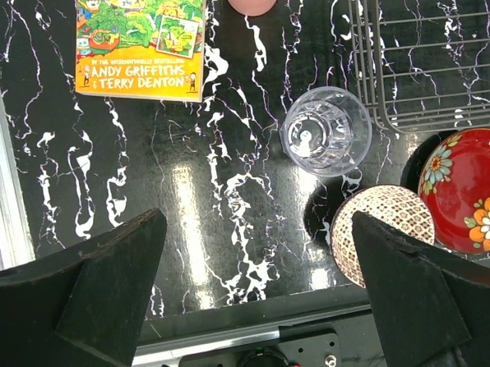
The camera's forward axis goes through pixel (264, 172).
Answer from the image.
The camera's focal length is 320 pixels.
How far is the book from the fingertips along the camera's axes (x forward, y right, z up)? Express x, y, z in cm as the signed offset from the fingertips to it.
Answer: (18.6, -12.7, 17.9)
